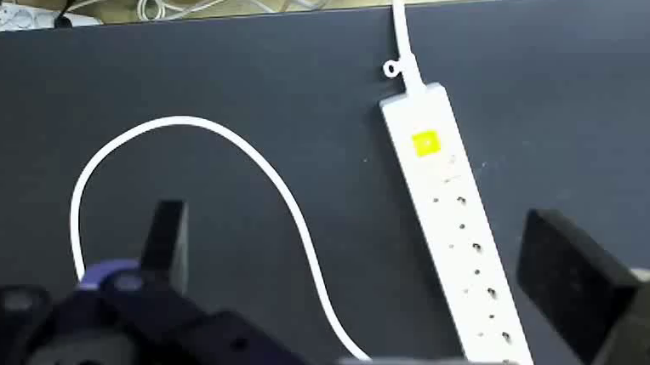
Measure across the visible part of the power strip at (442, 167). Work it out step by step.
Actual size ~ 5.2 cm
Opposite edges: (405, 180), (468, 159)
Size in pixels = sqrt((468 - 405)**2 + (180 - 159)**2) = 66 px
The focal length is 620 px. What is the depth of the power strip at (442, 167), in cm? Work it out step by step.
Distance = focal length * actual size / size in pixels = 620 * 5.2 / 66 = 48.8 cm
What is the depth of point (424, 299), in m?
0.560
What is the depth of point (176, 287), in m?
0.132
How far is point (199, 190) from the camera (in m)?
0.565
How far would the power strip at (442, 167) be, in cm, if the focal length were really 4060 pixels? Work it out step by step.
Distance = focal length * actual size / size in pixels = 4060 * 5.2 / 66 = 319.9 cm
